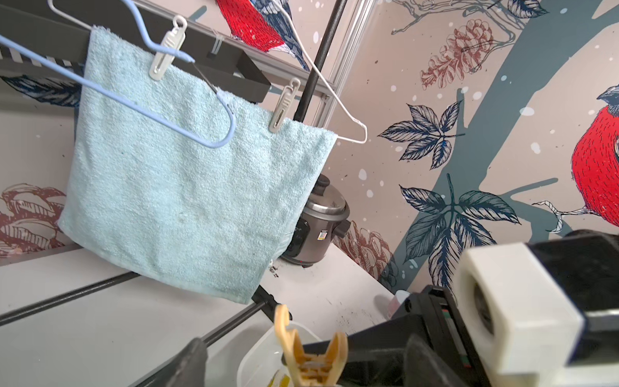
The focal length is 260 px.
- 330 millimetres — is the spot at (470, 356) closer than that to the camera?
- yes
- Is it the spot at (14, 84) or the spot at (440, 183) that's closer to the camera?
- the spot at (14, 84)
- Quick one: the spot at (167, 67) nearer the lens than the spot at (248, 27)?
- yes
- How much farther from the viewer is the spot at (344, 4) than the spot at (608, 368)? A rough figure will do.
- around 331 millimetres
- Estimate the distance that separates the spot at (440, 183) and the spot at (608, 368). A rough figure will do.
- around 686 millimetres
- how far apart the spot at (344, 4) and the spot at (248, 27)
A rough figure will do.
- around 274 millimetres
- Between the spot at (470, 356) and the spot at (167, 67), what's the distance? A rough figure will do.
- around 361 millimetres
